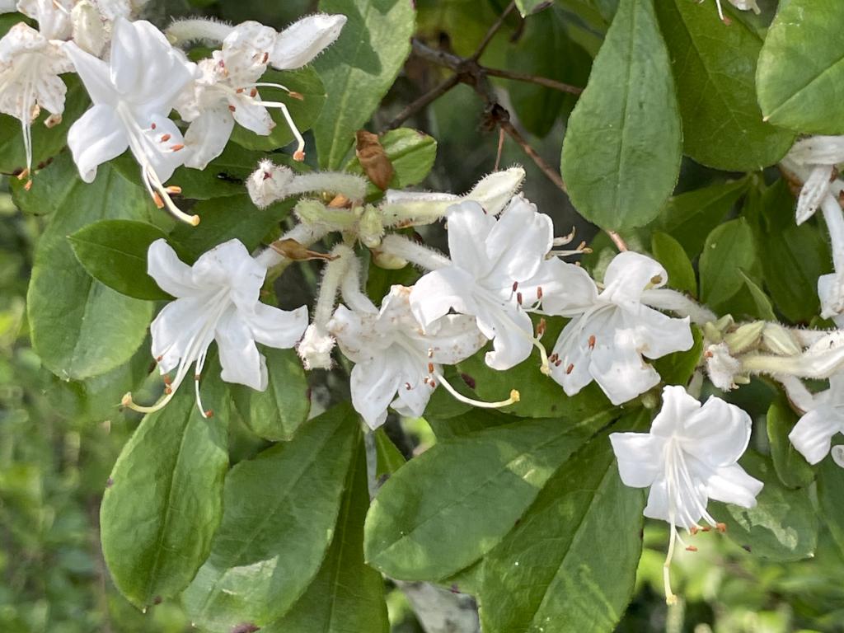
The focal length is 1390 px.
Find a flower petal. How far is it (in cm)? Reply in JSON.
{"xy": [240, 353], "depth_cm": 28.5}
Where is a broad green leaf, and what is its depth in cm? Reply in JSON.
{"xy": [466, 495], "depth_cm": 29.8}
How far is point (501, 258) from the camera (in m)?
0.28
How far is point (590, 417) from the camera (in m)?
0.31
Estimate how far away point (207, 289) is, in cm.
28.5
